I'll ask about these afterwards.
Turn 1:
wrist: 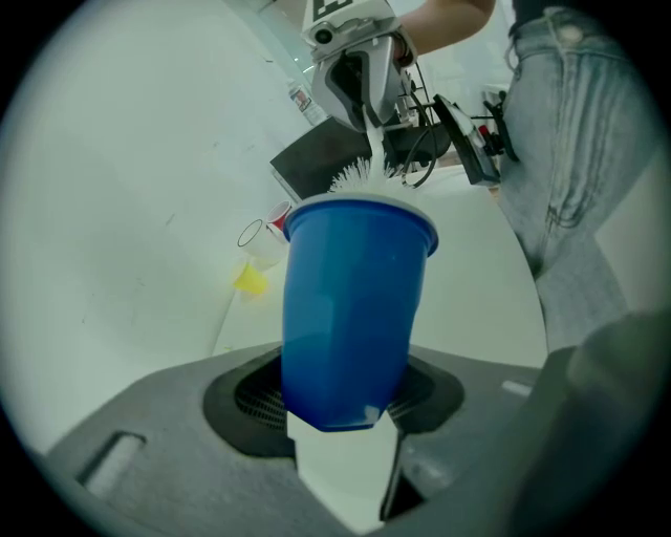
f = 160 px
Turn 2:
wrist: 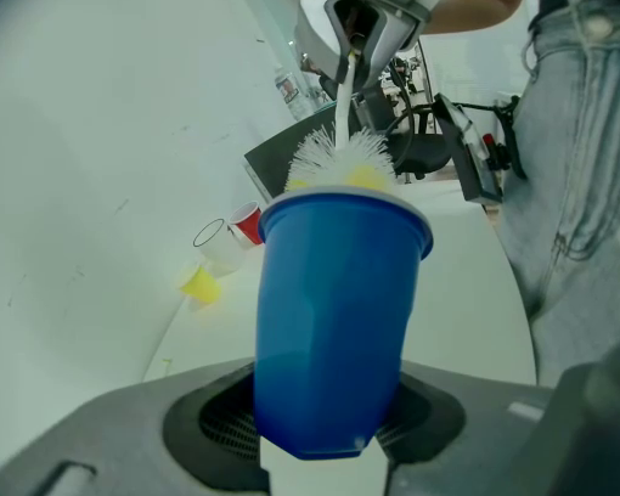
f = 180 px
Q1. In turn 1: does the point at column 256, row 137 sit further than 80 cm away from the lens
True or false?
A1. False

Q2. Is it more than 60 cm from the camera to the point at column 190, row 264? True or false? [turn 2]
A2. False

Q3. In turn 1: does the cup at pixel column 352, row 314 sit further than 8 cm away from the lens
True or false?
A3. False

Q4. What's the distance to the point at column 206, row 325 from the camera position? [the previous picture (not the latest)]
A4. Around 32.7 cm

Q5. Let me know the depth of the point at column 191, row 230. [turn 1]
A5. Around 31.7 cm

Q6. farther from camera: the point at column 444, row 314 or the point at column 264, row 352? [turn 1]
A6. The point at column 444, row 314

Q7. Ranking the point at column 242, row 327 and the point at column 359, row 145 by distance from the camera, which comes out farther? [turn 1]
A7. The point at column 359, row 145

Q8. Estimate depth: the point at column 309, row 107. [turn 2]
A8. Around 55.3 cm

